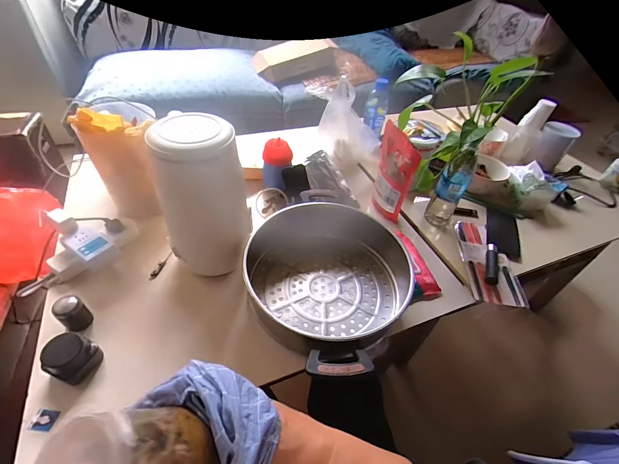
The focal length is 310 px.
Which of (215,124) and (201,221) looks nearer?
(215,124)

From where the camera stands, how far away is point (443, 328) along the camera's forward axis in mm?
1144

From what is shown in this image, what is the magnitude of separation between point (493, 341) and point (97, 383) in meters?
1.151

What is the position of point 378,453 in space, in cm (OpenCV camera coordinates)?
(7.3, 23.5, 32.6)

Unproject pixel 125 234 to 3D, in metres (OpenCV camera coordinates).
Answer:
(-0.396, 0.005, 0.662)

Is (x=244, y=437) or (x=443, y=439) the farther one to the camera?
(x=443, y=439)

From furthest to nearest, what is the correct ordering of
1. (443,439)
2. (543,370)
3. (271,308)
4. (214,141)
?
(543,370) > (443,439) > (271,308) > (214,141)

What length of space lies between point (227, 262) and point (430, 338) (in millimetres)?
920

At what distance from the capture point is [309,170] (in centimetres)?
74.4

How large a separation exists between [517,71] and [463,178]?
0.222 meters

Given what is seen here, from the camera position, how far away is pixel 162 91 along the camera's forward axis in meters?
1.486

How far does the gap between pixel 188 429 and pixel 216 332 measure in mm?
304

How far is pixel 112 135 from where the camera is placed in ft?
1.922

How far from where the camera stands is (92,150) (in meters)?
0.606

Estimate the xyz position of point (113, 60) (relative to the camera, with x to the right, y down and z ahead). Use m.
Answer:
(-1.050, -0.922, 1.652)

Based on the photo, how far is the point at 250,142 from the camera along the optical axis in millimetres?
1009

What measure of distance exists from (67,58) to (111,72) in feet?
1.960

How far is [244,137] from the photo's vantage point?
1.031 meters

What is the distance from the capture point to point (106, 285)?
59.9cm

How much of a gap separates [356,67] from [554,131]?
1120 mm

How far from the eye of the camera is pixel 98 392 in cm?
47.5

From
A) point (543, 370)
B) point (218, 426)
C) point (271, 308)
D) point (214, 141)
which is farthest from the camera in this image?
point (543, 370)

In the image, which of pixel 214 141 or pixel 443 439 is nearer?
pixel 214 141
